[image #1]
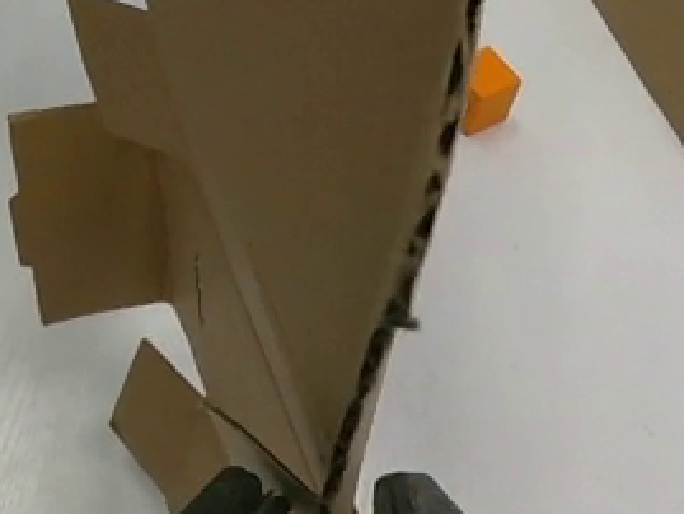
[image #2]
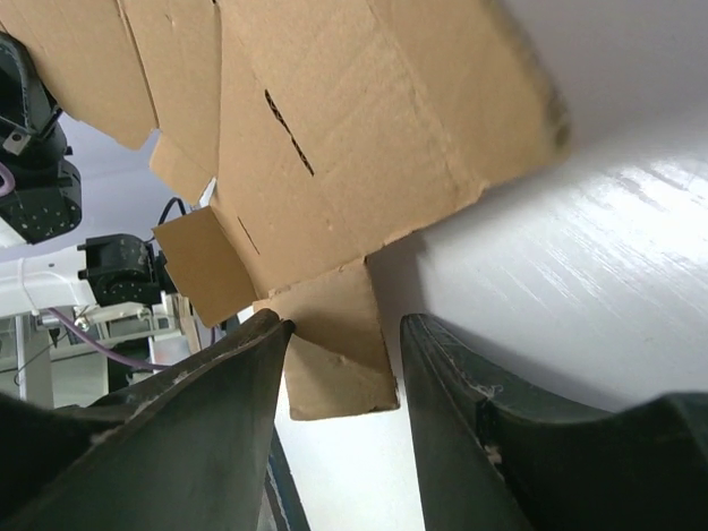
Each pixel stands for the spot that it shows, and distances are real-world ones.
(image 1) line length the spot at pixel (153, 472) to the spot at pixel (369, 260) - 29.3cm
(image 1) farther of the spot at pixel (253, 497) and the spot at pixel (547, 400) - The spot at pixel (547, 400)
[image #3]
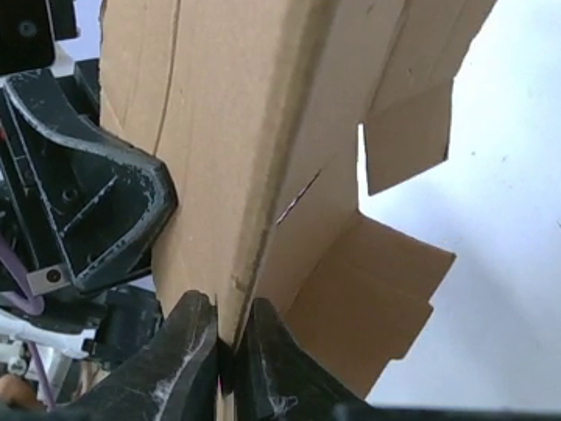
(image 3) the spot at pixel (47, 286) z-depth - 24.3cm
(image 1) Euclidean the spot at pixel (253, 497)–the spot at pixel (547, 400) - 33.4cm
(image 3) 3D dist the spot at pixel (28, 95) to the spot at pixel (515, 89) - 28.0cm
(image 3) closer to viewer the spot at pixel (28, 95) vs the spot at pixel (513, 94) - The spot at pixel (28, 95)
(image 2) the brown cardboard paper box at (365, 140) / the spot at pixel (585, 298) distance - 6.7cm
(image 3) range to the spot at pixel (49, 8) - 28.7cm
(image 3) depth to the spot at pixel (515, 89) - 38.0cm
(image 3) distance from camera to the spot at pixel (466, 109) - 41.5cm
